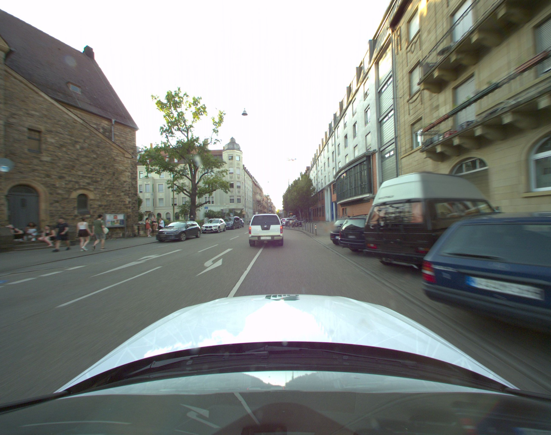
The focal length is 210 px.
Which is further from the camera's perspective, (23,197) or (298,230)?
(298,230)

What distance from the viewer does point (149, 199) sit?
51.8 metres

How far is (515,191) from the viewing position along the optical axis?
25.1 ft

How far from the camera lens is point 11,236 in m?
10.2

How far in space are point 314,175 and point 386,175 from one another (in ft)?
128

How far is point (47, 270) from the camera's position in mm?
6820

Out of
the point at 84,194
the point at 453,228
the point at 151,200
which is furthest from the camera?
the point at 151,200

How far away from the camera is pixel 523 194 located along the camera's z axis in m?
7.32

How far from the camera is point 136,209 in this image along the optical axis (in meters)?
20.6

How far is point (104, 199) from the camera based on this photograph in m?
15.6

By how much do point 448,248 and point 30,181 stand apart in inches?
781

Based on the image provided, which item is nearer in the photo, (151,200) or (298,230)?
(298,230)

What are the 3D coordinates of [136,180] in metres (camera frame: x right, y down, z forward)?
(-14.38, -3.56, 20.74)

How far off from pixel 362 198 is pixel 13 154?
2715 cm

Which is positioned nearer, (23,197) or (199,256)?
(199,256)

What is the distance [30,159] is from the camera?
40.5ft

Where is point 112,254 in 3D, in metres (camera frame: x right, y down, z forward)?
(-7.88, 1.77, 9.76)

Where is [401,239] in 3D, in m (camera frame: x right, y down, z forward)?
(2.97, 0.56, 5.00)

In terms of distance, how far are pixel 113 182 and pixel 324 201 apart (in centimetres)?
3639

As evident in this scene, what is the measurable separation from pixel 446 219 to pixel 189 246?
11905 mm

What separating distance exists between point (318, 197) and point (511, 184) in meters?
38.2

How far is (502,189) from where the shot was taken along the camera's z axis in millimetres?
8076

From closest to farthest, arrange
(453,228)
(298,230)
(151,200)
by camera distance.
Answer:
(453,228) → (298,230) → (151,200)
